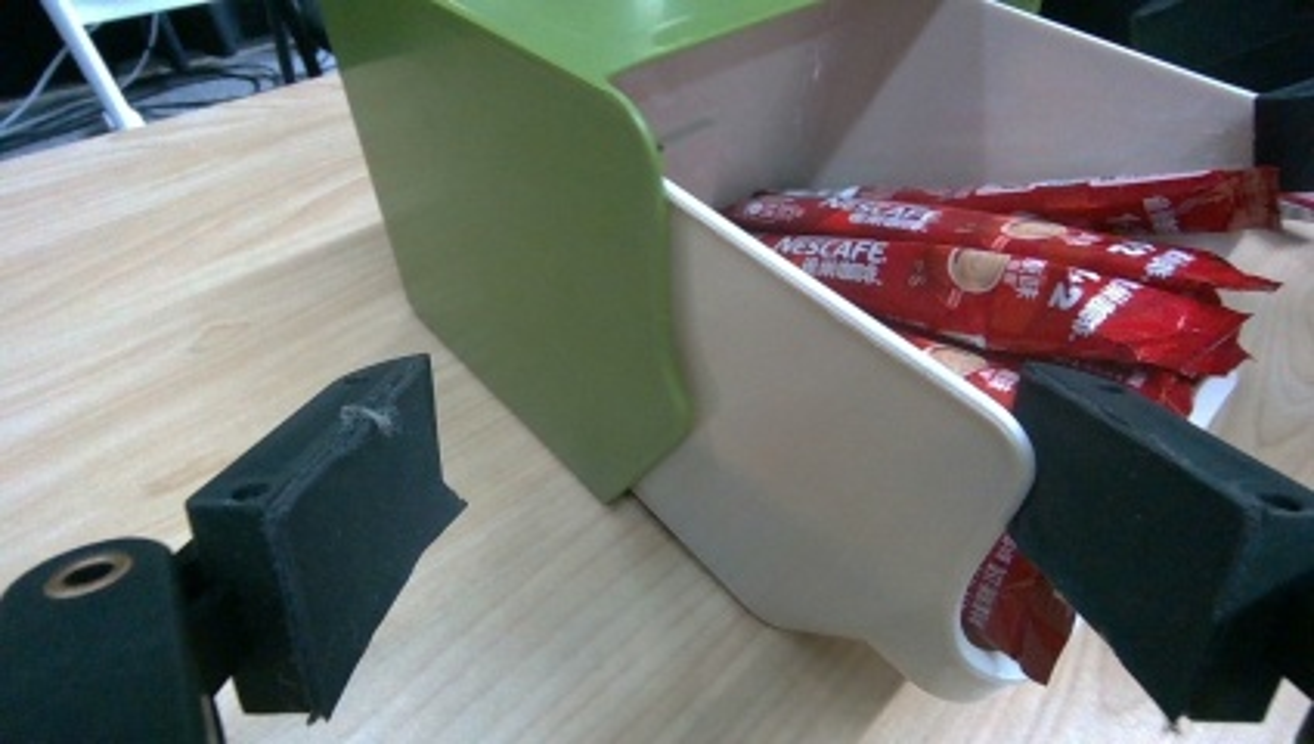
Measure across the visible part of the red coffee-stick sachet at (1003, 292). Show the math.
Actual span: about 2.1 cm
Edge pixels: (996, 347), (1009, 255)
Span in the image = sqrt((1009 - 996)^2 + (347 - 255)^2) = 93 px
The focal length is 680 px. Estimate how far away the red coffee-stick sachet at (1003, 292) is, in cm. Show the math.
Distance from the camera = focal length * actual span / span in the image = 680 * 2.1 / 93 = 15.4 cm
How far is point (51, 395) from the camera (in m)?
0.228
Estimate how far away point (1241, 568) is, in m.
0.060
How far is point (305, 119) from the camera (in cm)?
36.7
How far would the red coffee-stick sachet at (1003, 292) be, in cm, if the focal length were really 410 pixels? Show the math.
Distance from the camera = focal length * actual span / span in the image = 410 * 2.1 / 93 = 9.3 cm
